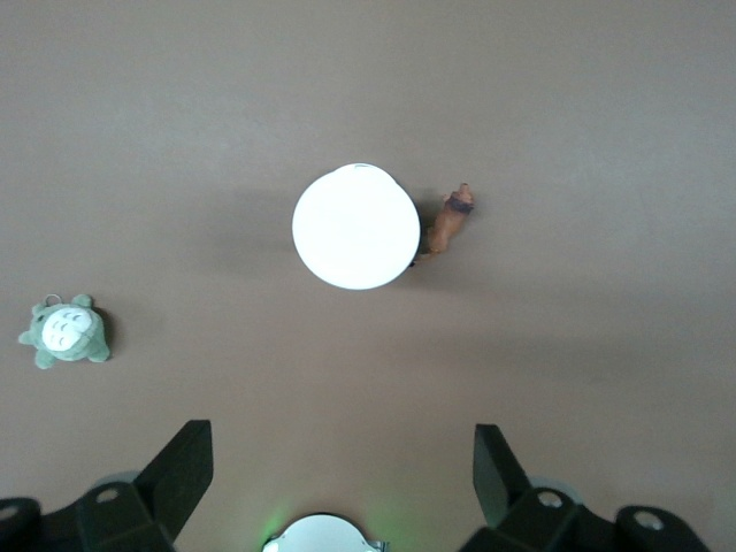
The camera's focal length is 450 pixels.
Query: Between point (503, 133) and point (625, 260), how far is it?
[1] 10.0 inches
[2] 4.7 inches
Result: 1
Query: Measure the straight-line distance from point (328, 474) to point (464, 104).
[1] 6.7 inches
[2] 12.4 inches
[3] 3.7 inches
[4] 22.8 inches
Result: 4
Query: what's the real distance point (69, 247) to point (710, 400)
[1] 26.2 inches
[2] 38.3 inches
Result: 2
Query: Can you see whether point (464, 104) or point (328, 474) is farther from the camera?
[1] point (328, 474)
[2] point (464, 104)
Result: 1
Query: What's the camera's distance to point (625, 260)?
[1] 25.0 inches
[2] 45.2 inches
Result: 1
